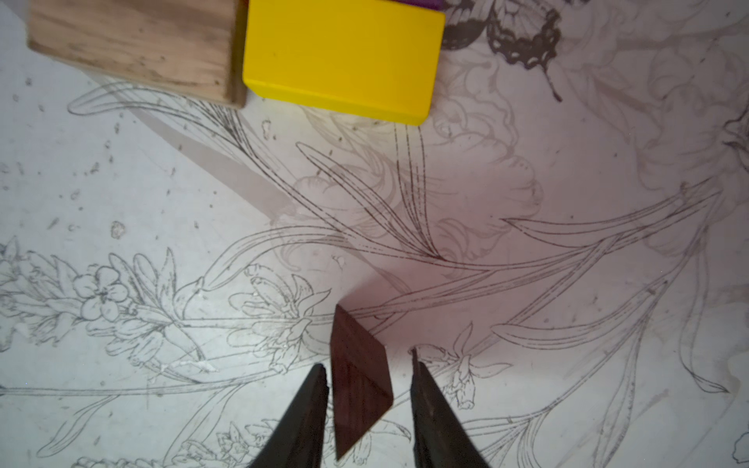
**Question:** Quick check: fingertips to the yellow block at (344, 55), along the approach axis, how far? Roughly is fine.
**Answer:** 3 cm

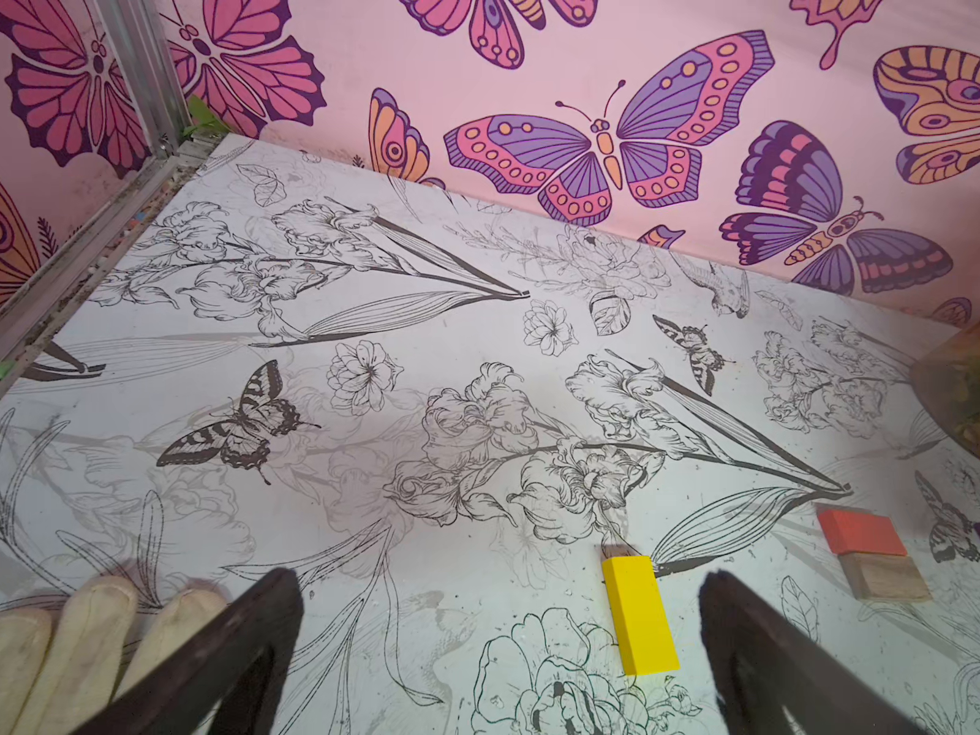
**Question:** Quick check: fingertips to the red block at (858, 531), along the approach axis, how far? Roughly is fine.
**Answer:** 18 cm

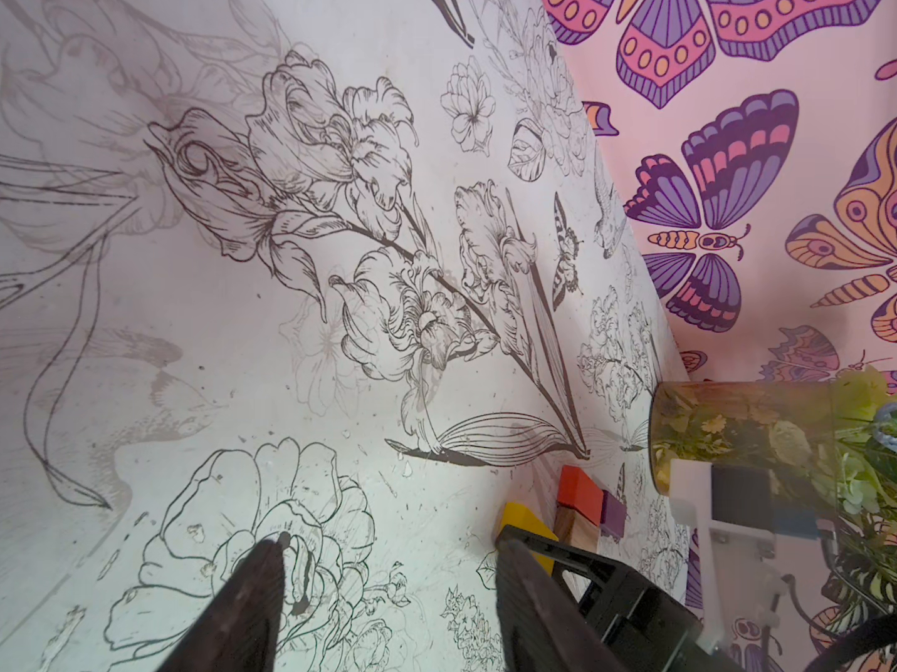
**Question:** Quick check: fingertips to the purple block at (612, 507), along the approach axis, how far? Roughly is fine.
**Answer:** 22 cm

